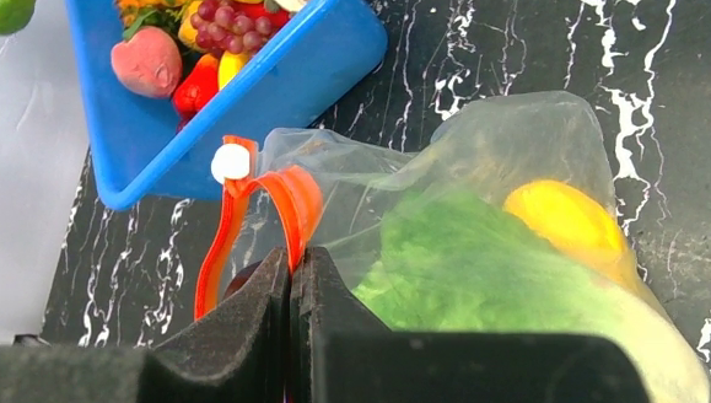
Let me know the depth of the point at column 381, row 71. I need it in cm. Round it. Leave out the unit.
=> 49
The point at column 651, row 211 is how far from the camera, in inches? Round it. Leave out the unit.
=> 14
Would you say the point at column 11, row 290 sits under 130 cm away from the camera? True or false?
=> true
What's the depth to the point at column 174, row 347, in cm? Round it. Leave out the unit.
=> 8
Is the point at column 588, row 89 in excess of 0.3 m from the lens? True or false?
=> true
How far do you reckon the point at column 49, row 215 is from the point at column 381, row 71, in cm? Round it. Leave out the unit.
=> 56
